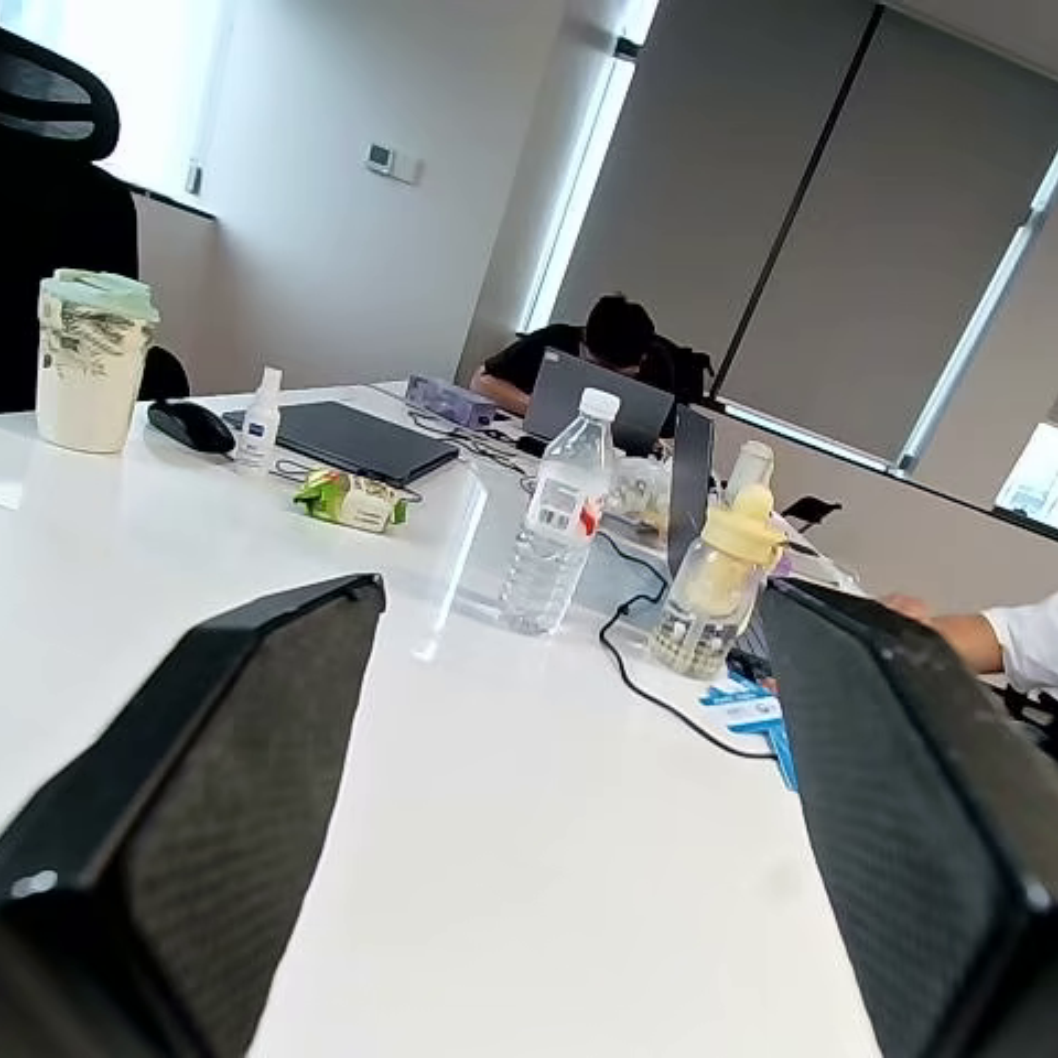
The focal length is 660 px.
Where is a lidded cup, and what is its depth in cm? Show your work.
Location: (91, 362)
Opposite edges: (84, 453), (103, 271)
Size in the image = sqrt((103 - 84)^2 + (453 - 271)^2) = 183 px
Real size ≈ 17.2 cm
Depth = focal length * real size / size in the image = 660 * 17.2 / 183 = 62.0 cm
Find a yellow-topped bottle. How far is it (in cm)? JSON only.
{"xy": [721, 578], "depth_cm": 66.7}
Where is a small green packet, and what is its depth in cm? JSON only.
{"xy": [347, 501], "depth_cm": 71.4}
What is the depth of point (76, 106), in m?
1.192
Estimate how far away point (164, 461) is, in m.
0.707
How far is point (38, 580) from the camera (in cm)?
43.8
